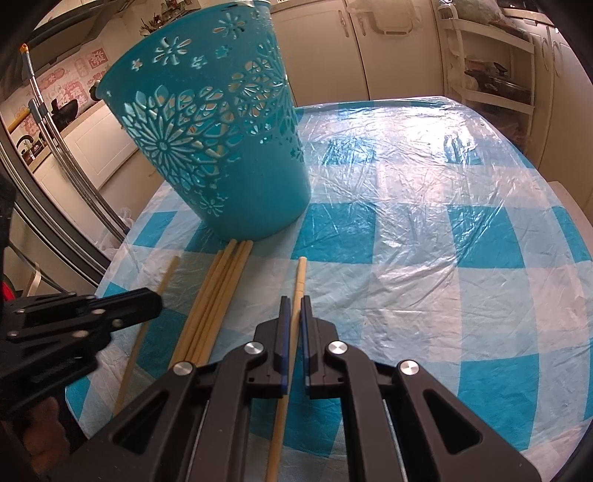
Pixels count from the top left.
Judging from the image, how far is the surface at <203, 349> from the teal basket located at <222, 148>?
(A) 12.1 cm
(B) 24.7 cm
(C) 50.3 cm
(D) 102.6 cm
(A) 12.1 cm

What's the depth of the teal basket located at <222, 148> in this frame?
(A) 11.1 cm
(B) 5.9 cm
(A) 11.1 cm

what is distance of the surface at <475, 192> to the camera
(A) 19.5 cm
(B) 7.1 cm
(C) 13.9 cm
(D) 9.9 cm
(C) 13.9 cm

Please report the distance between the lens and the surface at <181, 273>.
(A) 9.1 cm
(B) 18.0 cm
(B) 18.0 cm

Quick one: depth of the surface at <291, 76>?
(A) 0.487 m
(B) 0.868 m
(B) 0.868 m

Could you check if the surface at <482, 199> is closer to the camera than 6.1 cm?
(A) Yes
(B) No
(B) No

